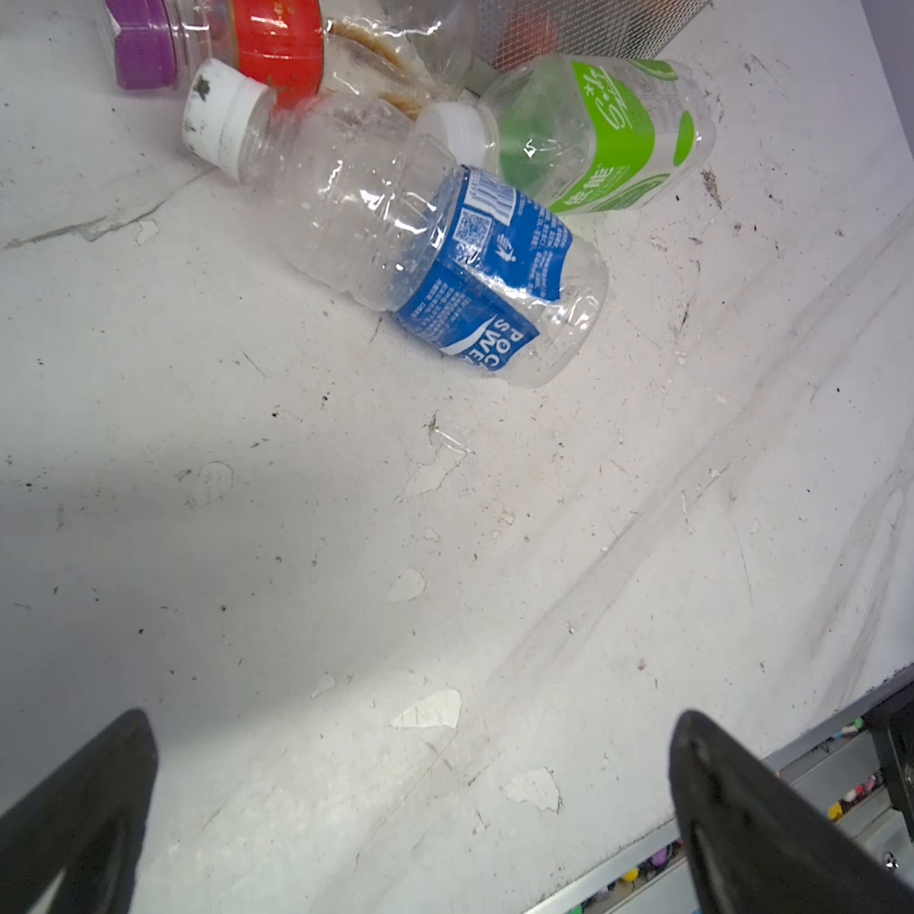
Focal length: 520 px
If things can only be pushed rightward in the camera's view, which of the bottle @ 404,226 or the white cap @ 226,93 should be pushed to widen the gap between them? -> the bottle
If you traced a finger across the picture starting from its right side, would it hit the bottle @ 404,226 after the white cap @ 226,93? -> no
